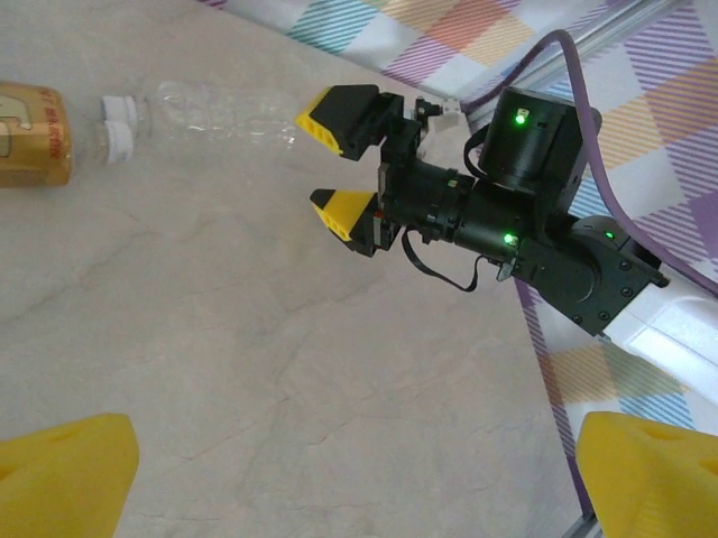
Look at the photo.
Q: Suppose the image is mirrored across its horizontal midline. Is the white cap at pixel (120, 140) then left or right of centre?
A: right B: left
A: B
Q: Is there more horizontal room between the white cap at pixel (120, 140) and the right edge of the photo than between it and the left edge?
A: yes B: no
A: A
